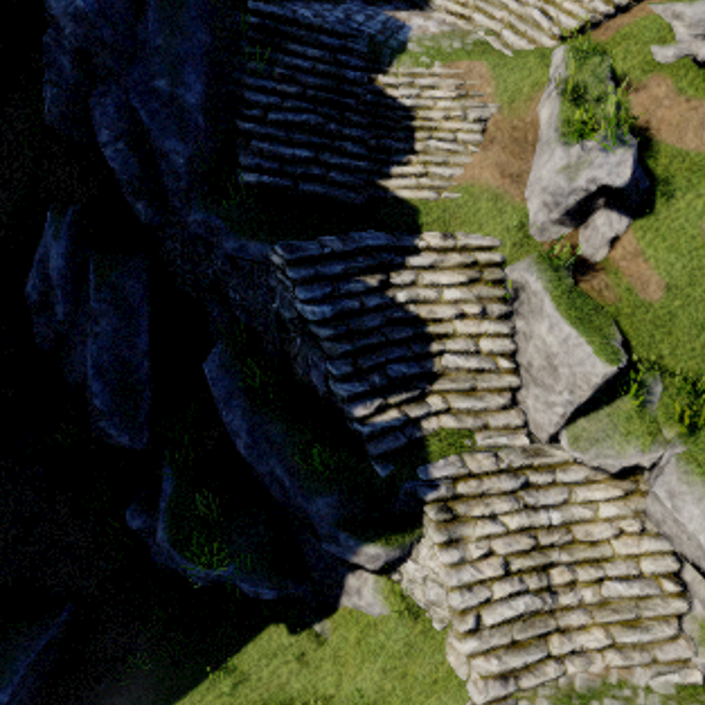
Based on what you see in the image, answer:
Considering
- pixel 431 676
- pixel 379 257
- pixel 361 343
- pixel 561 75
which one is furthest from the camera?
pixel 561 75

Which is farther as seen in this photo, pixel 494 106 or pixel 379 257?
pixel 494 106

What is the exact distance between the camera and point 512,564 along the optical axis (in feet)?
34.7

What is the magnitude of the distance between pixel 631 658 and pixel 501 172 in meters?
8.86

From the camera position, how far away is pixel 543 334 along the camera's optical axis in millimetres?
11853

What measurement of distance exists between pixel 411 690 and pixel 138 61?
37.9 ft

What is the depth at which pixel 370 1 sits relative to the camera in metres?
17.0

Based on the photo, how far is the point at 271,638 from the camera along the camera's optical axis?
40.0 ft

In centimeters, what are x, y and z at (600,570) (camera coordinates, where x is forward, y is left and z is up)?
(1061, -393, -346)

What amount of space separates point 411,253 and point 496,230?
165 centimetres

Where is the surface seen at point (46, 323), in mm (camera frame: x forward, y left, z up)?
(15272, 5577, 439)

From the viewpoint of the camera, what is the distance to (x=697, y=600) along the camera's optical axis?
10.4 metres

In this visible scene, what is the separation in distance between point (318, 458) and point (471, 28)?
1036cm

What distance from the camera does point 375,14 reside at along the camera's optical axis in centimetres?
1606

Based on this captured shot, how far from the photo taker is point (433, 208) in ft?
44.5

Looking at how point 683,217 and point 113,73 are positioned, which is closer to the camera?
point 683,217

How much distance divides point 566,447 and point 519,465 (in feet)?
2.75

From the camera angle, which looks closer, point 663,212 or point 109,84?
point 663,212

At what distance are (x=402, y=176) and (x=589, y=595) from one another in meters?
8.34

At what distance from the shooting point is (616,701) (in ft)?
31.4

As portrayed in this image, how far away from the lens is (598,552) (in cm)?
1066

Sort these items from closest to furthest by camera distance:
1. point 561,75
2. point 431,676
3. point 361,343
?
1. point 431,676
2. point 361,343
3. point 561,75

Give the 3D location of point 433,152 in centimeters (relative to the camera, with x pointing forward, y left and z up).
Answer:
(1413, -166, 374)
